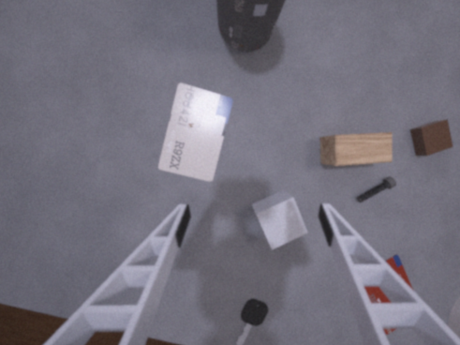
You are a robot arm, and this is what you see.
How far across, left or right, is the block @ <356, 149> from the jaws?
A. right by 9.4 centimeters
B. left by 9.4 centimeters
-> A
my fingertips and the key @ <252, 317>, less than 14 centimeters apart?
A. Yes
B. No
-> B
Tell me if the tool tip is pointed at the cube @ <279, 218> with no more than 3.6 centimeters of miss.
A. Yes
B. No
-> B
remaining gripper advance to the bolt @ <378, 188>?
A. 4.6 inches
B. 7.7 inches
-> A
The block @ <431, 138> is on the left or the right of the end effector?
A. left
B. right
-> B
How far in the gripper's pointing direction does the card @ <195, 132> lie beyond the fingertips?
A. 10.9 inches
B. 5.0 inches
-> B
